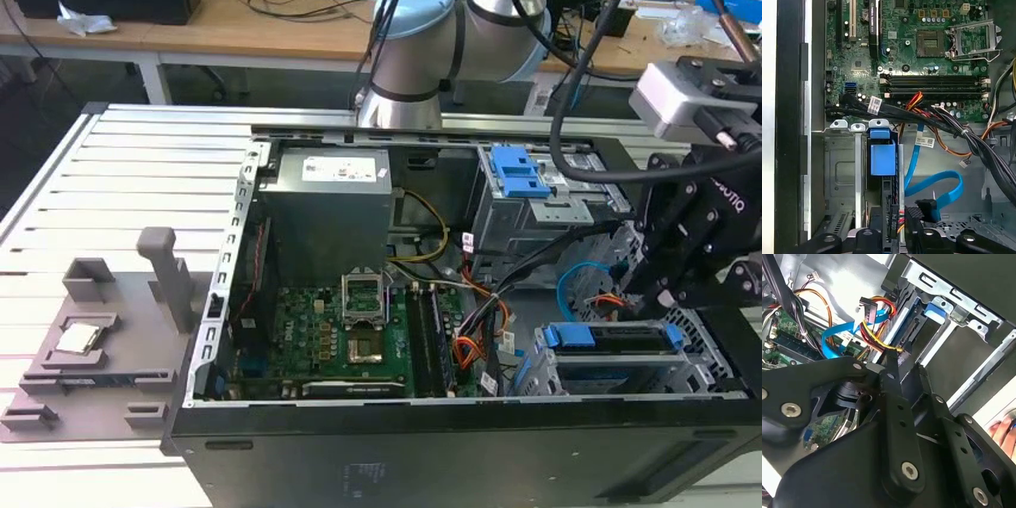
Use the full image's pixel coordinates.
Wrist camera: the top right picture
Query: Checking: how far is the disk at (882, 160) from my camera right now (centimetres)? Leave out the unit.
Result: 19.4
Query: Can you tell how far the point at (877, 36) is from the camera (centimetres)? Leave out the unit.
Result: 27.5
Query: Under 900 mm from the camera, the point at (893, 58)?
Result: yes
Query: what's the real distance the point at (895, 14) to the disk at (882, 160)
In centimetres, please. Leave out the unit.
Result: 25.3
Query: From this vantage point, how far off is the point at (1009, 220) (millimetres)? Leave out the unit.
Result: 300
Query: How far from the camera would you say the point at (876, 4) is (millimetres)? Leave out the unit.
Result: 276
